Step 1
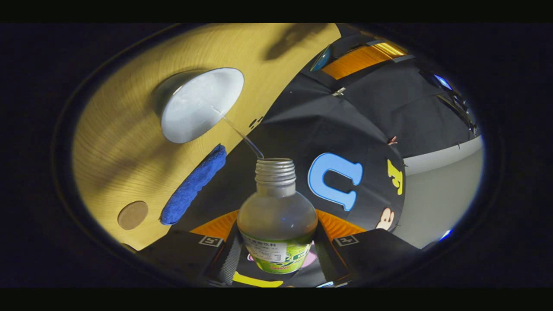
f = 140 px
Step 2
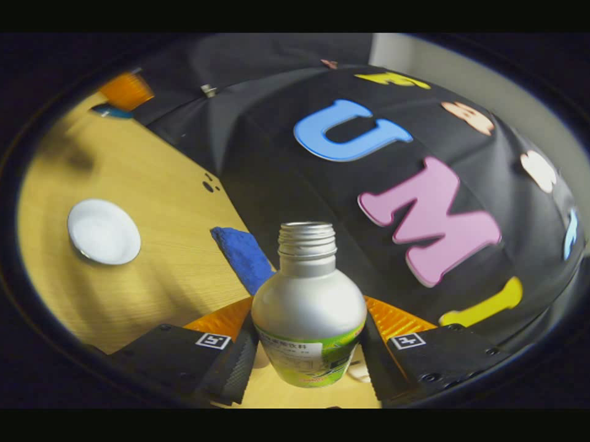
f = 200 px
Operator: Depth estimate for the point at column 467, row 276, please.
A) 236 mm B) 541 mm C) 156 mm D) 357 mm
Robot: D) 357 mm
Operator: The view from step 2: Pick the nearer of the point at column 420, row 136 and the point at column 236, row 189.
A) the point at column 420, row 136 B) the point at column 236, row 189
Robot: A) the point at column 420, row 136
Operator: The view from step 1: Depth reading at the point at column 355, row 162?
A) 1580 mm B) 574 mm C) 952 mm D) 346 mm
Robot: B) 574 mm
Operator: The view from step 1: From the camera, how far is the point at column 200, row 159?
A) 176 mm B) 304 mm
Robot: B) 304 mm
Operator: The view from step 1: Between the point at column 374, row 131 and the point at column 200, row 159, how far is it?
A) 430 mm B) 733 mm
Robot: B) 733 mm
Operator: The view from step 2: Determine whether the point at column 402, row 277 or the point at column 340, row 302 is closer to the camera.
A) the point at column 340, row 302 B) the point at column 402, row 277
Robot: A) the point at column 340, row 302
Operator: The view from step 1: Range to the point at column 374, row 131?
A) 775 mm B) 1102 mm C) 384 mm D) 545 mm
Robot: D) 545 mm
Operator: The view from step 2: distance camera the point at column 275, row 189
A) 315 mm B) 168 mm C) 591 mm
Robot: C) 591 mm
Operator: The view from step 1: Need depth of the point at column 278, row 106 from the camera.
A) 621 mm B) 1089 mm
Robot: A) 621 mm
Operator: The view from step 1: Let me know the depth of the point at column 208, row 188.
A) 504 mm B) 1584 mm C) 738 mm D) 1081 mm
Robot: A) 504 mm
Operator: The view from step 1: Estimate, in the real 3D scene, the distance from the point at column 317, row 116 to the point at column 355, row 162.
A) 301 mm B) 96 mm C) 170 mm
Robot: A) 301 mm
